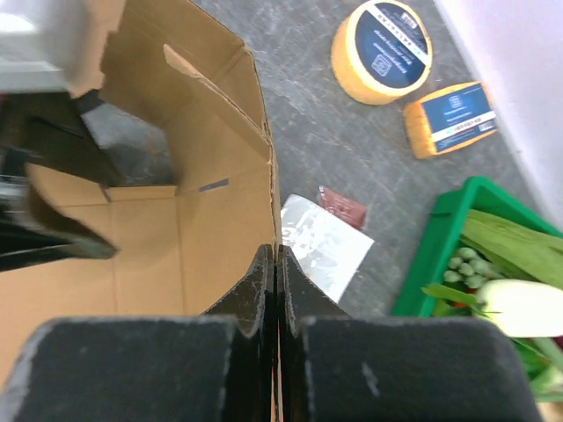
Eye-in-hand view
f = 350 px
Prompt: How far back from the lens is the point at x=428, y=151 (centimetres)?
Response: 39.4

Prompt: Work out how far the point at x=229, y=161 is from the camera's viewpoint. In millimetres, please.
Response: 219

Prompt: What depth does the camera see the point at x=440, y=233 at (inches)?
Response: 15.1

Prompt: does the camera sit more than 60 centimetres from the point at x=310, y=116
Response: No.

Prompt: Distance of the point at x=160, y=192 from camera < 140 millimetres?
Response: No.

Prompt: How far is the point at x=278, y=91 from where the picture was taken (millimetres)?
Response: 369

